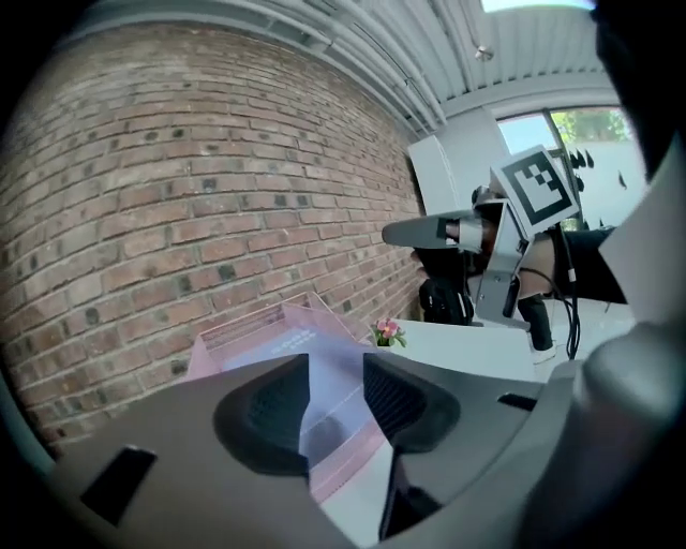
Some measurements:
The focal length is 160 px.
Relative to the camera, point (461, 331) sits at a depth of 51.7 cm.
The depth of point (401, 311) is 93.5 cm.
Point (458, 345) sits 44.9 cm from the camera.
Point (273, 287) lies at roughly 43.4 cm from the camera.
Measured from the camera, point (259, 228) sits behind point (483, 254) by 28.6 cm.
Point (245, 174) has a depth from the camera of 37.8 cm.
